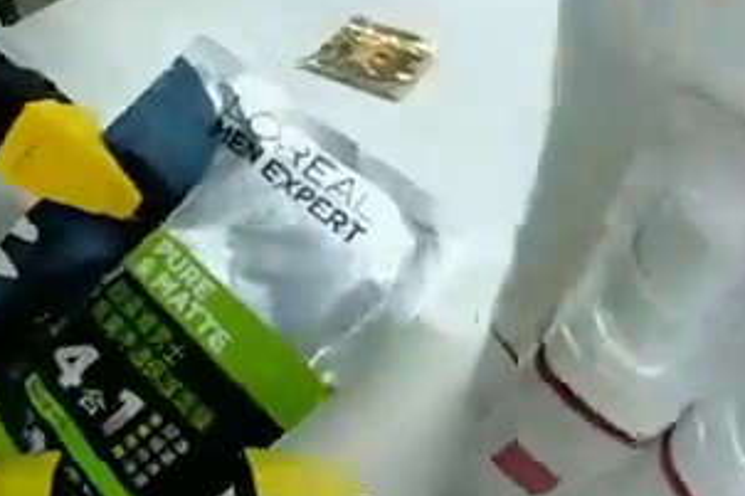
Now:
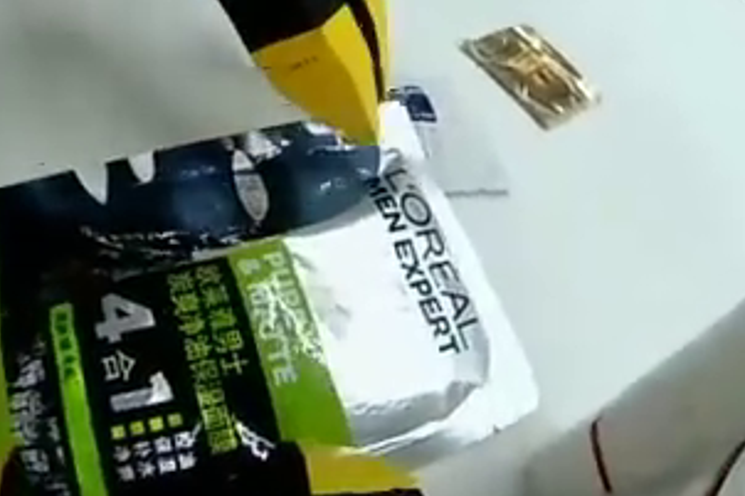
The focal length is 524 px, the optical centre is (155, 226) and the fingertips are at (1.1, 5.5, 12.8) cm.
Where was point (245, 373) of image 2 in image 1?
[187, 355]
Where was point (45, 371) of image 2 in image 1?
[44, 433]
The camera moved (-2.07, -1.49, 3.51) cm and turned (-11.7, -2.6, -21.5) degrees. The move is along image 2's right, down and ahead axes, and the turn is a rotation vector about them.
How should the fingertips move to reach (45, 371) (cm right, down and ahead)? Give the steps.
In image 1: (44, 433)
Lens distortion: too large to triangulate
Estimated depth ≈ 13.9 cm
Right of the camera ≈ -3.0 cm
Down from the camera ≈ 4.0 cm
Offset = (right, down, depth) - fingertips = (-3.0, 4.0, 13.9) - (1.1, 5.5, 12.8) = (-4.1, -1.5, 1.1) cm
If I closed now, would that point be between the fingertips? maybe
